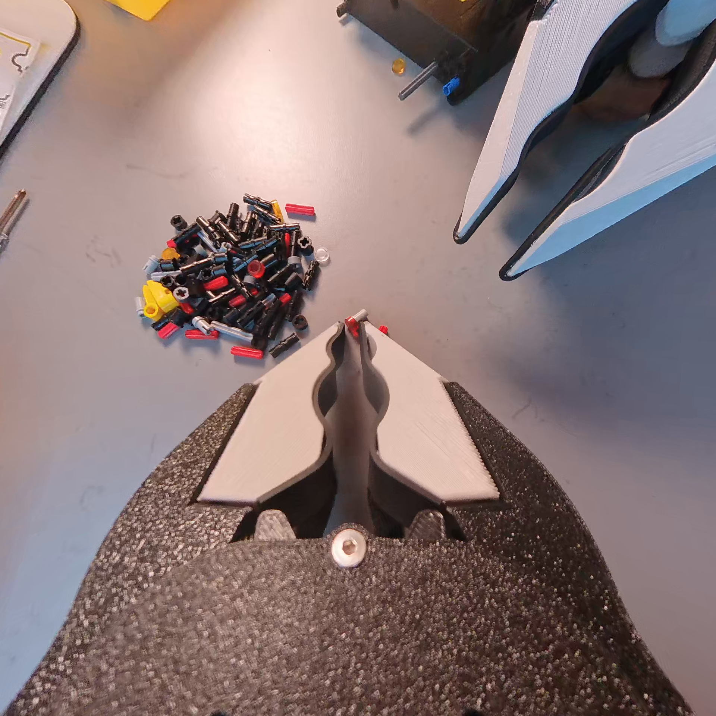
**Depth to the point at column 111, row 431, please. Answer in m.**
around 0.149 metres

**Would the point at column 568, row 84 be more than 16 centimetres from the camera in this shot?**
nope

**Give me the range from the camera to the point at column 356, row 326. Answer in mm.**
around 154 millimetres

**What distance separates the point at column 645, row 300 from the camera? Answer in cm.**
around 15.4 centimetres

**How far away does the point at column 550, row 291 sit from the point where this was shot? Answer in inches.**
around 6.2 inches

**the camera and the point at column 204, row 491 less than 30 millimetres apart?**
nope

